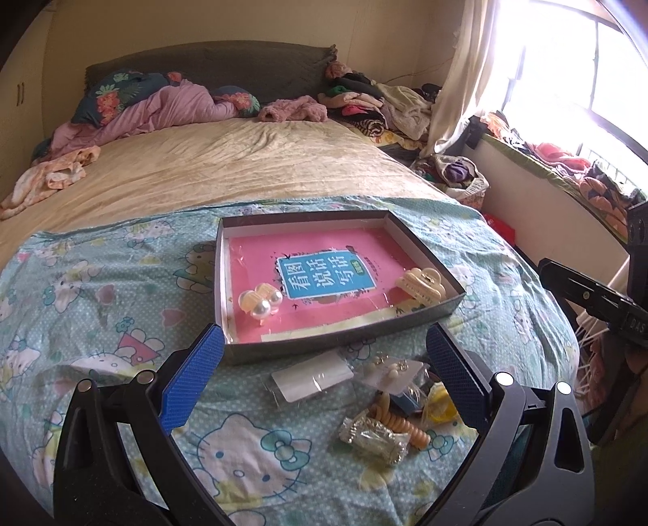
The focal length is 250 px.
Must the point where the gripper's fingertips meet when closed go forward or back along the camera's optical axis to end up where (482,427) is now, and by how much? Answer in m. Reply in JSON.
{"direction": "back", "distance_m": 0.078}

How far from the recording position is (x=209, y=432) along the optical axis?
0.528 feet

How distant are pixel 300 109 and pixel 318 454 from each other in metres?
1.597

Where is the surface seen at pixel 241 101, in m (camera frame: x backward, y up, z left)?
(-1.215, 0.930, 0.485)

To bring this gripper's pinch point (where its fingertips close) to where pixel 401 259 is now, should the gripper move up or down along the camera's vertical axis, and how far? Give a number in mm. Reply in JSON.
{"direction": "up", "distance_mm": 33}

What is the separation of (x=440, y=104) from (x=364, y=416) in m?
1.999

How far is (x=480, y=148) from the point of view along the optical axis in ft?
5.071

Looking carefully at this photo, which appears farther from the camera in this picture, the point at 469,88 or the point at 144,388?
the point at 469,88

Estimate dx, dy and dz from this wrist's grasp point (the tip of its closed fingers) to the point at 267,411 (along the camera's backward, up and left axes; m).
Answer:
(-0.059, -0.102, 0.050)

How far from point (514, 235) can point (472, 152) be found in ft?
2.454

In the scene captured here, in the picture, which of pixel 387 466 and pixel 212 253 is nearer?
pixel 387 466

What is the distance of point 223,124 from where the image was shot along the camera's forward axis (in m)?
1.113

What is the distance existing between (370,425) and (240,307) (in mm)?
176

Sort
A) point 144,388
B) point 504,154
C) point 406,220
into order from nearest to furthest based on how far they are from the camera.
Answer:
point 144,388, point 406,220, point 504,154

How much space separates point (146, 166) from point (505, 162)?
6.795ft

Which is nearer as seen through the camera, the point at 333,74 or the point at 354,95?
the point at 354,95

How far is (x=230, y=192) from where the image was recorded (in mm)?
502

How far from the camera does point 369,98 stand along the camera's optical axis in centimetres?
146.6

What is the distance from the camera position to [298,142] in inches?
35.75

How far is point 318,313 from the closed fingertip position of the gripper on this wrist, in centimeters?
16.0

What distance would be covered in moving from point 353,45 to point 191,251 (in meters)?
2.389

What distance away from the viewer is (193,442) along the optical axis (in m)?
0.149

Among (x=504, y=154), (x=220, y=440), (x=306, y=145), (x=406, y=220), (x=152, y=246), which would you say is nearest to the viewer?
(x=220, y=440)

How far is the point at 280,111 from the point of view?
1.258 metres

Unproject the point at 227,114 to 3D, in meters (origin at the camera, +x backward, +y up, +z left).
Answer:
(-1.196, 0.834, 0.558)

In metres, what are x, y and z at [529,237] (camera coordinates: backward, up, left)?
(-1.265, 0.139, -1.403)

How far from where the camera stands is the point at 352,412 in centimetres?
20.6
